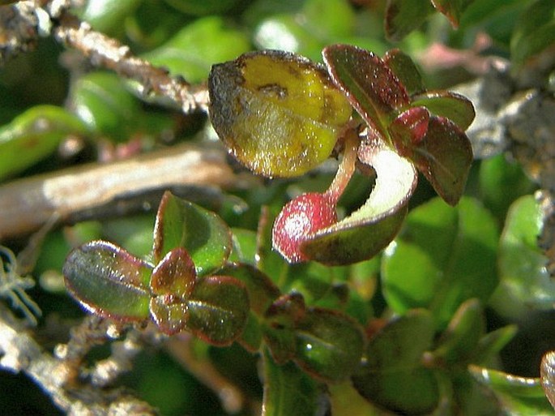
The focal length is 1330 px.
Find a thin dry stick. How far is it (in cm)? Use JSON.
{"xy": [130, 65], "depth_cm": 9.9}
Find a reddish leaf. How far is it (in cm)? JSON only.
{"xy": [439, 156], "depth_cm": 8.1}
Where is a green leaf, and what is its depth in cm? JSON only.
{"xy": [276, 112], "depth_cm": 8.2}
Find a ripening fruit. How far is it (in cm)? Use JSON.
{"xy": [301, 223], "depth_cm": 7.9}
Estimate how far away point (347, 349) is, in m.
0.094
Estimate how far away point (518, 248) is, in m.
0.105
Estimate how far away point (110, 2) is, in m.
0.118
